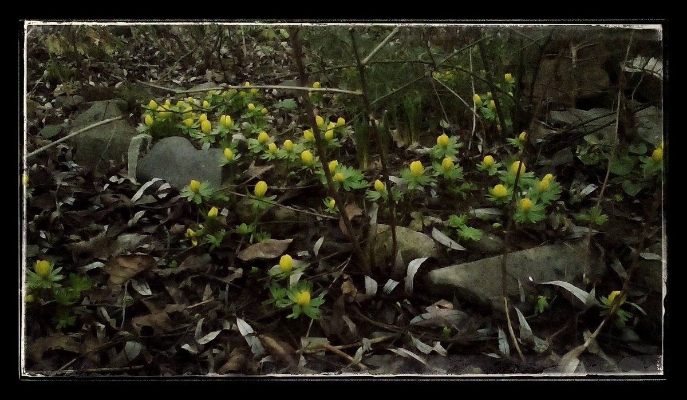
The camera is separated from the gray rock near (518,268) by 0.977 m.
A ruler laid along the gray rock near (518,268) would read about 0.280 m.
